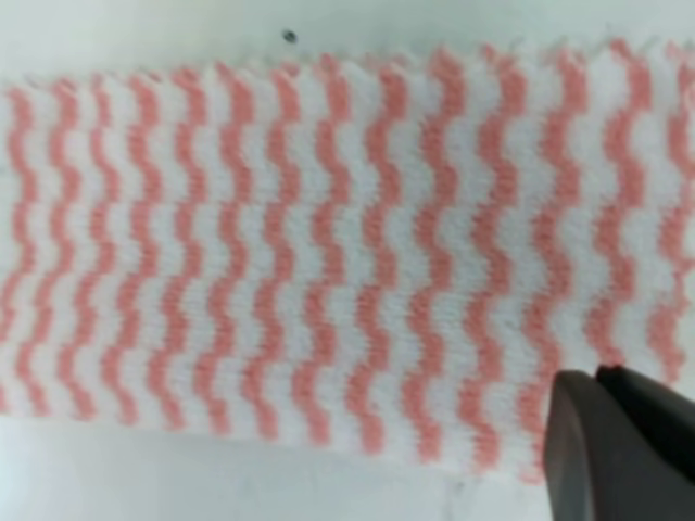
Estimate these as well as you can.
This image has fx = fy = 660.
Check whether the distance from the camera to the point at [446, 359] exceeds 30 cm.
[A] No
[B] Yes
A
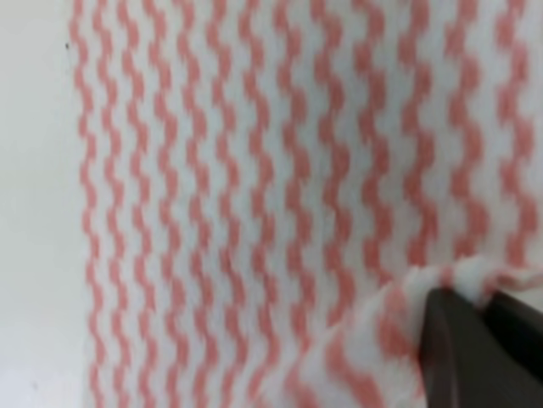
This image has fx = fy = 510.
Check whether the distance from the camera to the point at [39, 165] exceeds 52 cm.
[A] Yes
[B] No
B
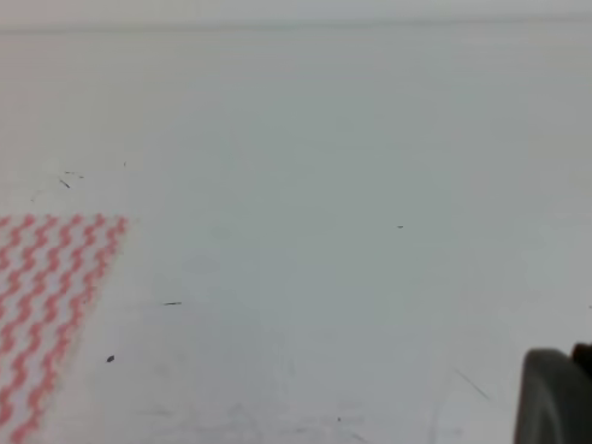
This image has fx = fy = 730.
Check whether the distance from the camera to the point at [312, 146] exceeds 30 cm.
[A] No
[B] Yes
B
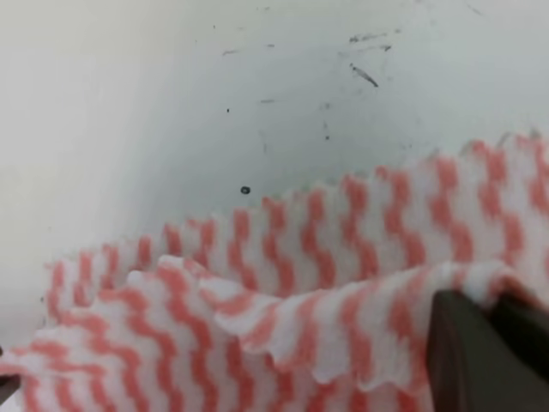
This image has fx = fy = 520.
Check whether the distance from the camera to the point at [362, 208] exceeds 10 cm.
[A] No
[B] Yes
B
